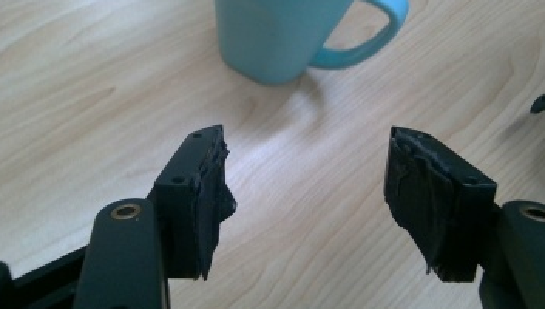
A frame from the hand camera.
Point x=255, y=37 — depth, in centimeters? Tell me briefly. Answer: The distance between the lens and point x=255, y=37 is 19.9 centimeters.
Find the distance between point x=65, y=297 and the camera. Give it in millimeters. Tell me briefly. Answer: The depth of point x=65, y=297 is 64 millimeters.
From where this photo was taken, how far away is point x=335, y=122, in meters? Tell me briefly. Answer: In this image, the depth of point x=335, y=122 is roughly 0.246 meters.
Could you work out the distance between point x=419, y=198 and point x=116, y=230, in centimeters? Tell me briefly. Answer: Taking depth into account, point x=419, y=198 and point x=116, y=230 are 7.3 centimeters apart.
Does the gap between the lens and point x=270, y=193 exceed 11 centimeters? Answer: Yes.
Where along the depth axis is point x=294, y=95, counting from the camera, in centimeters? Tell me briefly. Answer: Seen from the camera, point x=294, y=95 lies at a depth of 24.7 centimeters.
